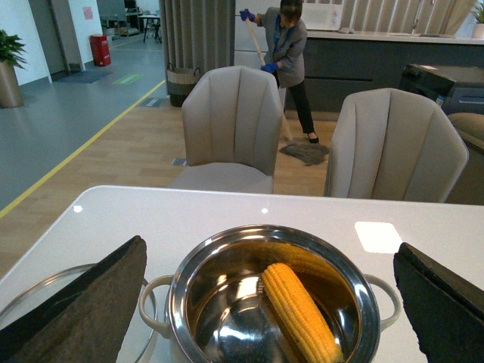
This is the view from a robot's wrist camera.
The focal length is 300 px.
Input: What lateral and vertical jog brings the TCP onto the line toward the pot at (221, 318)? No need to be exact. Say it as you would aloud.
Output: Thirty-eight millimetres to the left, three hundred eleven millimetres down
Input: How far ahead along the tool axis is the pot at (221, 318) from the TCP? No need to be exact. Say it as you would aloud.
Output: Two hundred two millimetres
